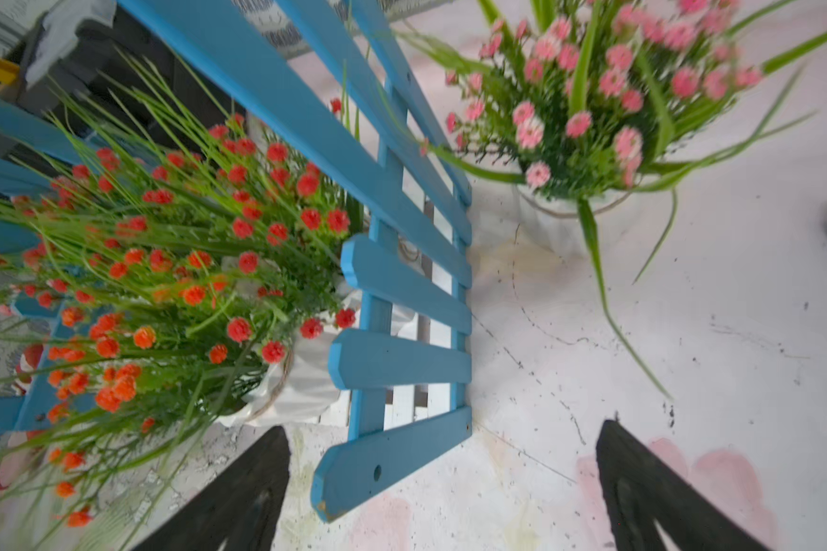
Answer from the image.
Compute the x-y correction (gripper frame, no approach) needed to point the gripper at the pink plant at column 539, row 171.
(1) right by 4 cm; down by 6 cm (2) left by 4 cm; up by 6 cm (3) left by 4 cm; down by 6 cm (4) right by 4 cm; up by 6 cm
(4)
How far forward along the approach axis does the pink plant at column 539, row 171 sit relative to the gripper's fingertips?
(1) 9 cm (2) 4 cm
(1)
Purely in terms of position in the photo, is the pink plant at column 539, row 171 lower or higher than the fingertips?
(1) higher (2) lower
(1)
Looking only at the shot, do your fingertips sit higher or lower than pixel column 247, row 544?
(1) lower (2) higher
(2)
